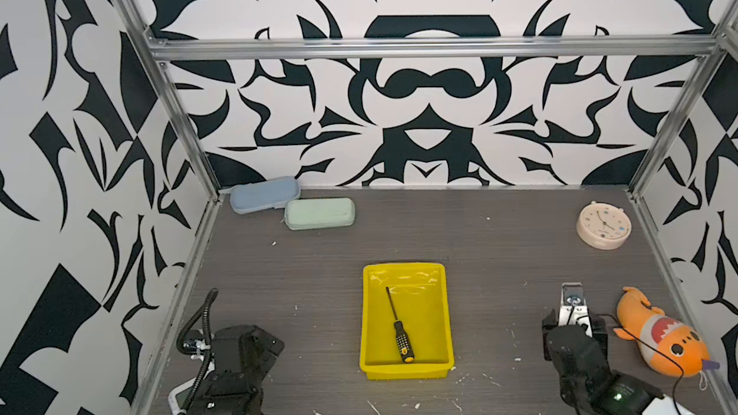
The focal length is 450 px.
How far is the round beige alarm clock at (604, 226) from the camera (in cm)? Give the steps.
Actual size ~ 13.6 cm
Opposite edges: (576, 222), (631, 231)
Size in the image = sqrt((631 - 576)**2 + (231 - 222)**2) = 56 px
Depth = focal length * actual size / size in the image = 450 * 13.6 / 56 = 109.3 cm
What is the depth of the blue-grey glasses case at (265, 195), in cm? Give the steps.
Actual size ~ 17.8 cm
Opposite edges: (231, 200), (299, 190)
Size in the image = sqrt((299 - 231)**2 + (200 - 190)**2) = 69 px
Depth = focal length * actual size / size in the image = 450 * 17.8 / 69 = 116.1 cm
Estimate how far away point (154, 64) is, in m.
0.963
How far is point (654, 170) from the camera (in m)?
1.194
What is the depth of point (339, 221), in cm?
113.9
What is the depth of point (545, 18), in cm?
92.1
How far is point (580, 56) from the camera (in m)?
0.996
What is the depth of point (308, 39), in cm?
96.5
